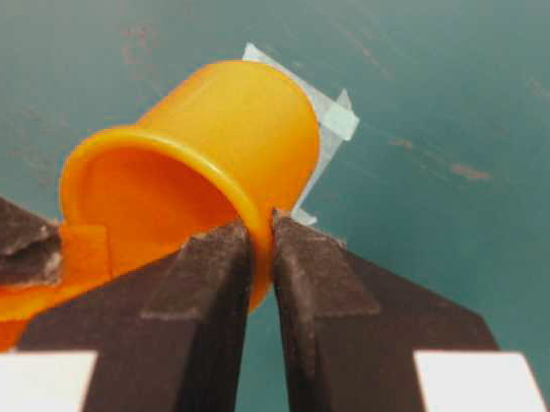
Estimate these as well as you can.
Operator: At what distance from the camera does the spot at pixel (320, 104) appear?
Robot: 31 cm.
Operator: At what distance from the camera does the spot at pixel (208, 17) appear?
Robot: 31 cm.
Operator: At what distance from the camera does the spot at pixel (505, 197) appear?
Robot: 29 cm.
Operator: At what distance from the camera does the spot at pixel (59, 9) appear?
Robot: 34 cm.
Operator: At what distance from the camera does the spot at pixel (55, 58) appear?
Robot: 36 cm.
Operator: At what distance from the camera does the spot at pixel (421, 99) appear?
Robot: 29 cm.
